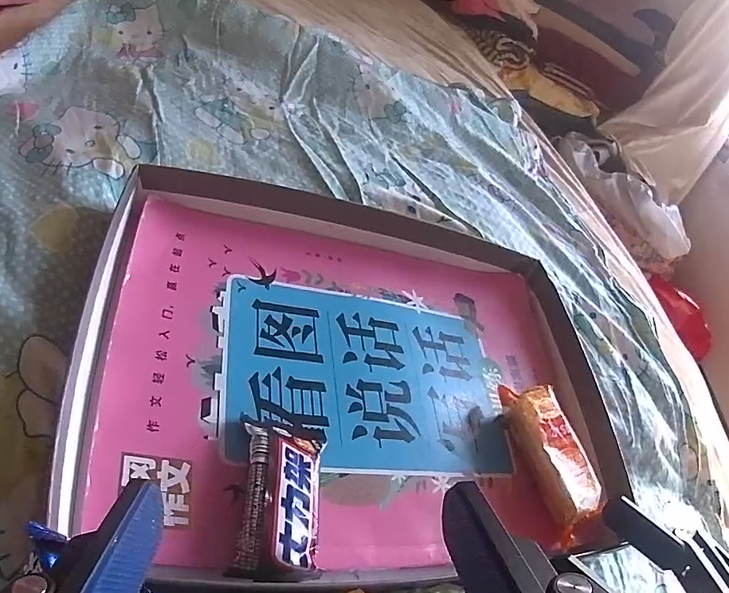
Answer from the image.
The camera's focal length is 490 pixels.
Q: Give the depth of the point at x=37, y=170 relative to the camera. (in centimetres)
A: approximately 26.6 centimetres
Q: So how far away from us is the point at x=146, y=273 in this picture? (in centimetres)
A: approximately 24.6 centimetres
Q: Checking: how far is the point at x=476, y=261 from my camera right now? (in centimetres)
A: approximately 36.7 centimetres
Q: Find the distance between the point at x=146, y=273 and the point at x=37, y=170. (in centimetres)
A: approximately 12.2 centimetres
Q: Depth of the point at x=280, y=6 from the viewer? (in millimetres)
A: approximately 747 millimetres
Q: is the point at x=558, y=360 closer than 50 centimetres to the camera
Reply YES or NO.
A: YES
